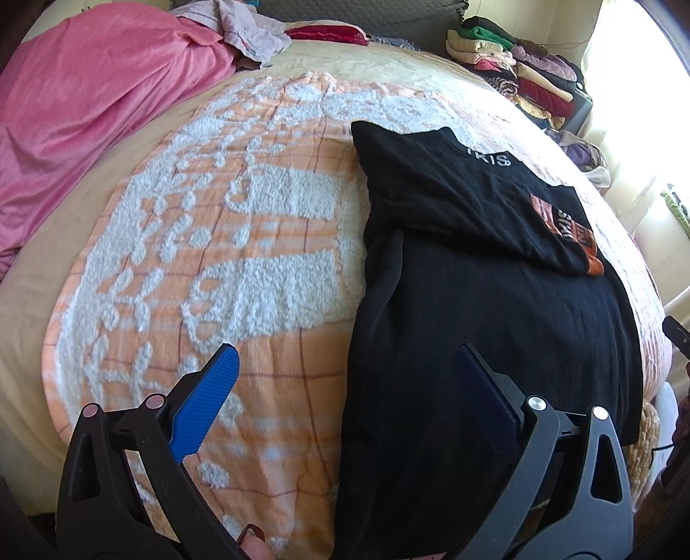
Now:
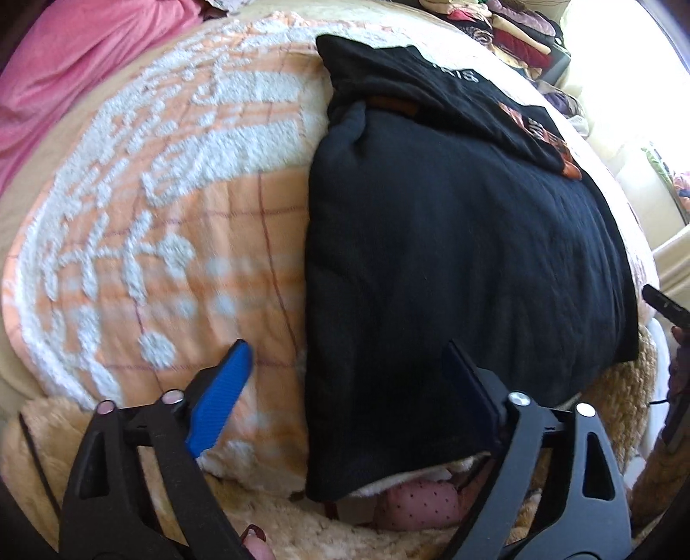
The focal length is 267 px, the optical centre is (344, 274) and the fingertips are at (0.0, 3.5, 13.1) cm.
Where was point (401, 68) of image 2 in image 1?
[438, 174]
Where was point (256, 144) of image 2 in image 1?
[295, 286]
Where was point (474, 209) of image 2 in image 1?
[492, 361]
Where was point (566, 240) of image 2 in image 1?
[578, 363]
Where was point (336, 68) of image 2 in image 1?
[373, 175]
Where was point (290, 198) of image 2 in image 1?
[330, 363]
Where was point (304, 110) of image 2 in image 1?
[341, 234]
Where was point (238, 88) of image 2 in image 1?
[272, 192]
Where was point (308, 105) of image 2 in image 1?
[345, 226]
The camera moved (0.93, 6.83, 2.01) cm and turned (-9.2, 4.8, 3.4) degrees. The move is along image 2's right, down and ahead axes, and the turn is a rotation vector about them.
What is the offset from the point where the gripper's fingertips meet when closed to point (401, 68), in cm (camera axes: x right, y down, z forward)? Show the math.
Same point in image 1: (438, 174)
Lens distortion: too large to triangulate
Depth ≈ 20.8 cm
Right of the camera ≈ 5.9 cm
Down from the camera ≈ -21.2 cm
Offset = (right, down, depth) − fingertips = (5.9, -21.2, 20.8) − (0.0, 3.5, 13.1) = (5.9, -24.7, 7.7) cm
Would the fingertips close on that exact spot? no
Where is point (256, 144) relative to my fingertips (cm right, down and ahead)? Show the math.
Same point in image 1: (295, 286)
Lens distortion: too large to triangulate
Depth ≈ 15.5 cm
Right of the camera ≈ -5.8 cm
Down from the camera ≈ -8.7 cm
Offset = (right, down, depth) − fingertips = (-5.8, -8.7, 15.5) − (0.0, 3.5, 13.1) = (-5.8, -12.2, 2.4) cm
Would the fingertips close on that exact spot? no
